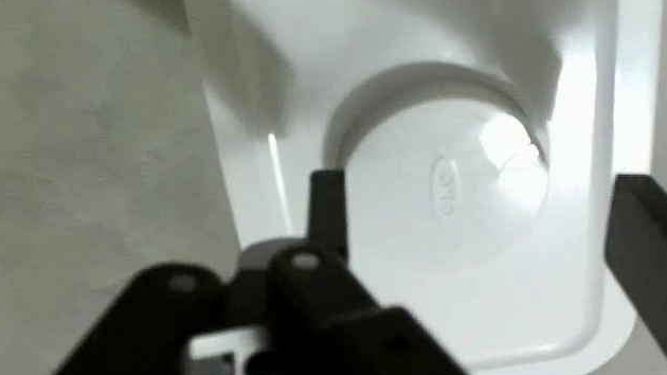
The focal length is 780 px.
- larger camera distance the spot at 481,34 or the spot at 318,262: the spot at 481,34
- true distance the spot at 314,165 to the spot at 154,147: 20.9cm
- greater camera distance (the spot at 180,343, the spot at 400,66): the spot at 400,66
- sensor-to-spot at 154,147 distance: 38.3cm
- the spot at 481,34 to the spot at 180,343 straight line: 10.4cm
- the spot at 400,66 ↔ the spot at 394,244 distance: 4.6cm
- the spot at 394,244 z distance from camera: 19.6cm
